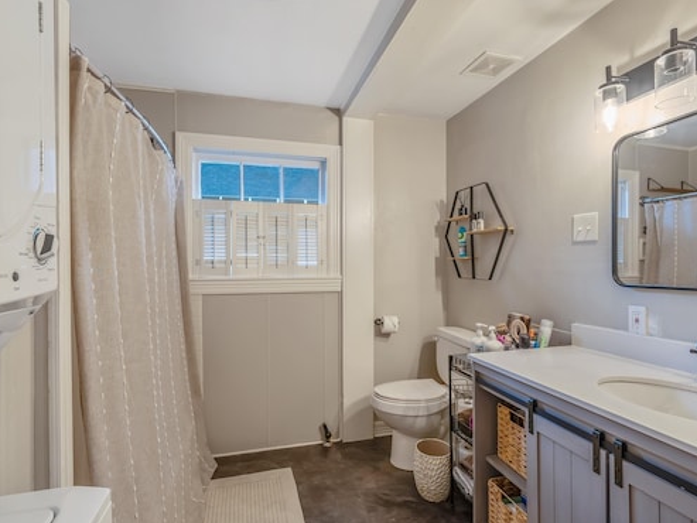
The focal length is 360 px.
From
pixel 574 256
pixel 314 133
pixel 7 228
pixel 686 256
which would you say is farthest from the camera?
pixel 314 133

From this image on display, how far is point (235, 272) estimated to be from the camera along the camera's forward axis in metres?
2.28

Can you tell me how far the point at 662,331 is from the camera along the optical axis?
1340 millimetres

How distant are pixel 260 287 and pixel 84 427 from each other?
1.42 m

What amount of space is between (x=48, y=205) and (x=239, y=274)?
5.48 ft

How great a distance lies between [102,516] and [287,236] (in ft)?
6.21

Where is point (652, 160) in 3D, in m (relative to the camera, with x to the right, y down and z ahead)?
(1.13, -0.37, 1.39)

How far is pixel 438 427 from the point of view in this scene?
2.04 m

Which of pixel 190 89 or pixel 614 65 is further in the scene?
pixel 190 89

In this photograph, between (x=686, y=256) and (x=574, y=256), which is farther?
(x=574, y=256)

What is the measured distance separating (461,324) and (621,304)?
1071 mm

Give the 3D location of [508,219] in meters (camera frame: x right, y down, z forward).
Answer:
(0.90, -0.23, 2.08)

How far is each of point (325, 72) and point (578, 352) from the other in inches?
73.6

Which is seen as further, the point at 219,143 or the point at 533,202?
the point at 219,143

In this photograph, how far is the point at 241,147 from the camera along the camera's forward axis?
2.30 m

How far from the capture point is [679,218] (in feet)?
4.31

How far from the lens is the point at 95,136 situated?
0.99m

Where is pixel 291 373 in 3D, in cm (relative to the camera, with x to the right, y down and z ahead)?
(-38, 75, 234)

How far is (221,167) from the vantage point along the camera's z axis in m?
2.38

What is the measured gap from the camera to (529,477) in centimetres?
119

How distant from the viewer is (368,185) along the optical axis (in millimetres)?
2469

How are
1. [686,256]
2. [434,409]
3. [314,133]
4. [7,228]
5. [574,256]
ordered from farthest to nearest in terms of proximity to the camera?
[314,133]
[434,409]
[574,256]
[686,256]
[7,228]

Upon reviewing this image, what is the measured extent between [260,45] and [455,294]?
1904 millimetres
